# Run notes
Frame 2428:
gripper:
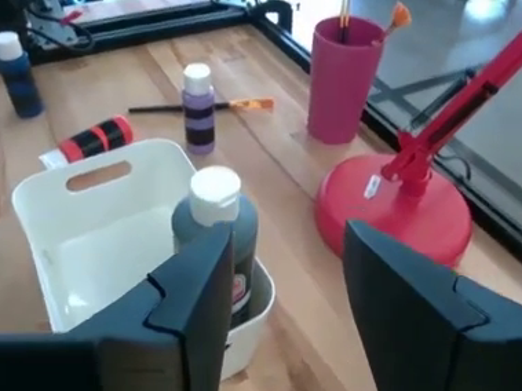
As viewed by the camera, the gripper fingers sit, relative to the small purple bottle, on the right.
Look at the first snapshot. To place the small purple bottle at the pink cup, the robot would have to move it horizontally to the right in the image.
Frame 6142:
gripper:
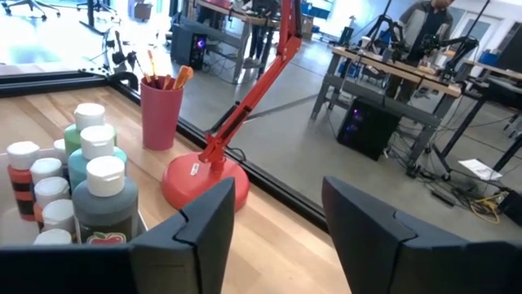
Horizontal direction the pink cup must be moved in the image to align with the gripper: right.
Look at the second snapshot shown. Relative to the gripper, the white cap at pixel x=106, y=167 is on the left.
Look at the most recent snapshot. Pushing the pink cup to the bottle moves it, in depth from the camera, closer
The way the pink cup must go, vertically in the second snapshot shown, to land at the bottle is down.
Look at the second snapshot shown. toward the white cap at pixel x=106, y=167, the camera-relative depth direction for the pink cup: closer
